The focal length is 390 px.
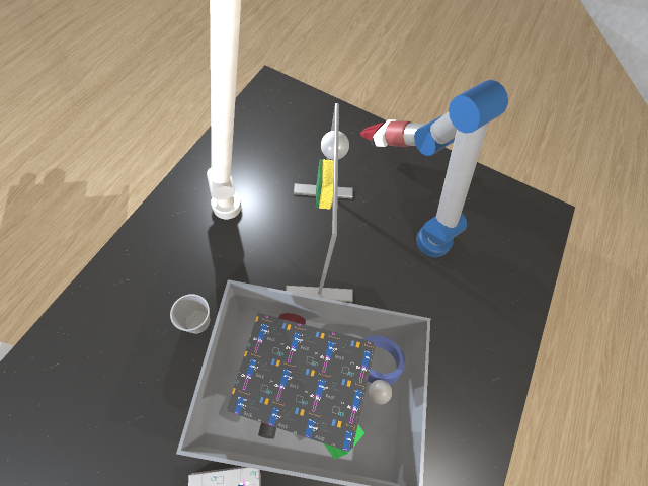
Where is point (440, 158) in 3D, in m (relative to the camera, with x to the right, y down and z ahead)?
(0.345, -0.249, 1.145)

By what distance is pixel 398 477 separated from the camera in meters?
0.74

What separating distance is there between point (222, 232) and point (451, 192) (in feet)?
1.82

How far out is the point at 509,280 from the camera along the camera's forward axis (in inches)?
39.10

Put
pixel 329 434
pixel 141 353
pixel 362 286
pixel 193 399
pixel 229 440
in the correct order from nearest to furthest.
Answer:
1. pixel 329 434
2. pixel 193 399
3. pixel 229 440
4. pixel 141 353
5. pixel 362 286

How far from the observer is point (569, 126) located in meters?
2.45

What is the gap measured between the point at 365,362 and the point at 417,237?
0.46m

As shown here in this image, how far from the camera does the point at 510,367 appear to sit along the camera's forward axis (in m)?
0.90

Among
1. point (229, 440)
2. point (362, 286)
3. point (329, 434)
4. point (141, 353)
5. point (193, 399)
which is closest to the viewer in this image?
point (329, 434)

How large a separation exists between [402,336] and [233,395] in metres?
0.41

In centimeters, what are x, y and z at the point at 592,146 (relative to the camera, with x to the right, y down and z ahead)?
(165.9, -59.7, 239.6)

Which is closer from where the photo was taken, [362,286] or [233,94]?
[233,94]

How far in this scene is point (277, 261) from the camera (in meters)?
0.96

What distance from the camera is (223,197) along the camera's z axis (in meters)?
0.91

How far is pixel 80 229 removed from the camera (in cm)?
185.9

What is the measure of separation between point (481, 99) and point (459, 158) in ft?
0.42

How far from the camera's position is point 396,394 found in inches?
33.33

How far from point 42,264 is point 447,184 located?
1.83 m

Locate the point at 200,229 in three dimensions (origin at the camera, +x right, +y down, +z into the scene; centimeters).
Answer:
(-31.0, -3.4, 97.7)

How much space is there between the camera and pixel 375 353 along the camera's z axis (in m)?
0.88

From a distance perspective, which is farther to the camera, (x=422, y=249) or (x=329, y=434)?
(x=422, y=249)

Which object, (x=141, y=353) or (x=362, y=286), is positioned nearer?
(x=141, y=353)

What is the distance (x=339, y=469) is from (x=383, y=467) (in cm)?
8.9
